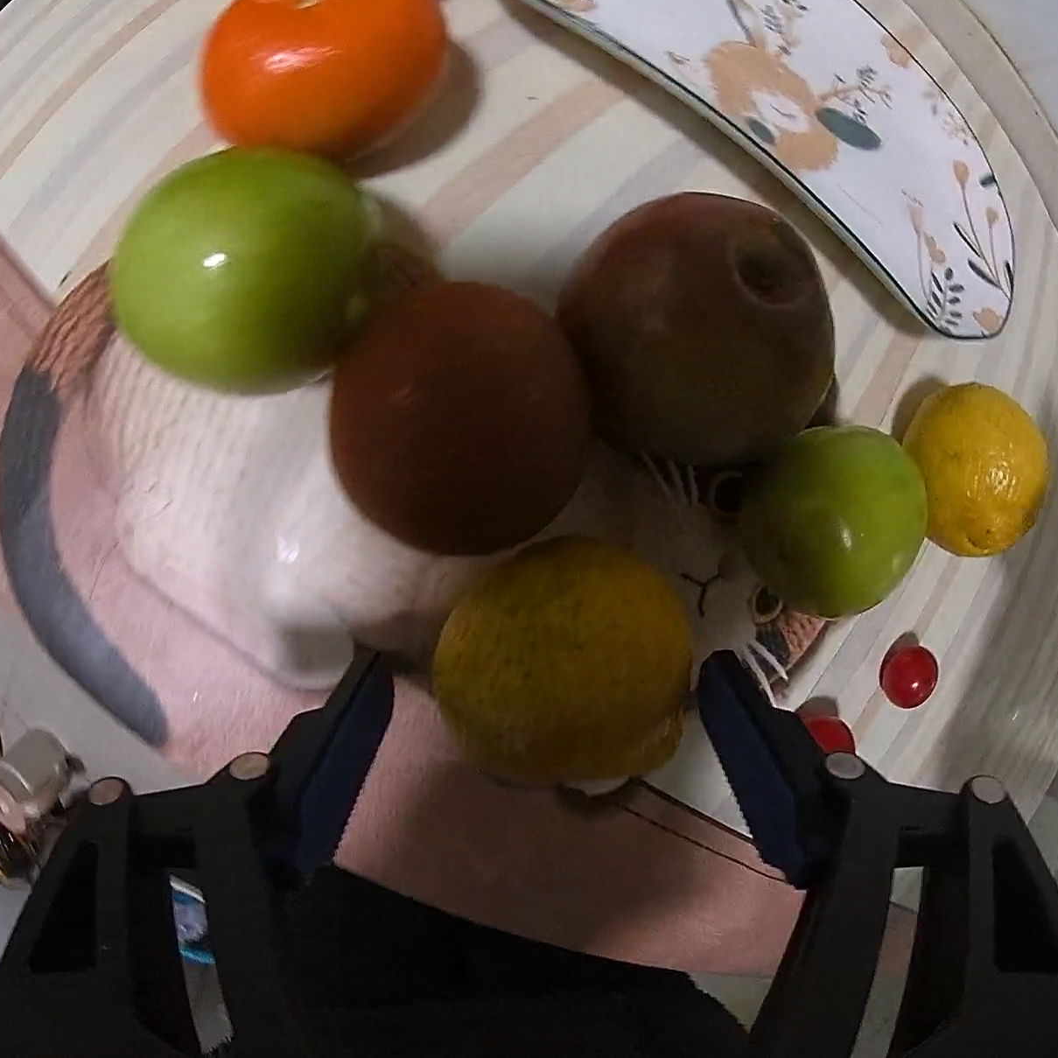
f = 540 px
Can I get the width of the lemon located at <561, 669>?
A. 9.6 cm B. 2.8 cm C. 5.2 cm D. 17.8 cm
C.
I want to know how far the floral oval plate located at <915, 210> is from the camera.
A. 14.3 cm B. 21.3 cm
A.
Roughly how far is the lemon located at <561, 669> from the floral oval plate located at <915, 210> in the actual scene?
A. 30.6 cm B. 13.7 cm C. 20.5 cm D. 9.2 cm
C.
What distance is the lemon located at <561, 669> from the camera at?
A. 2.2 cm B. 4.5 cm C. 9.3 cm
C.
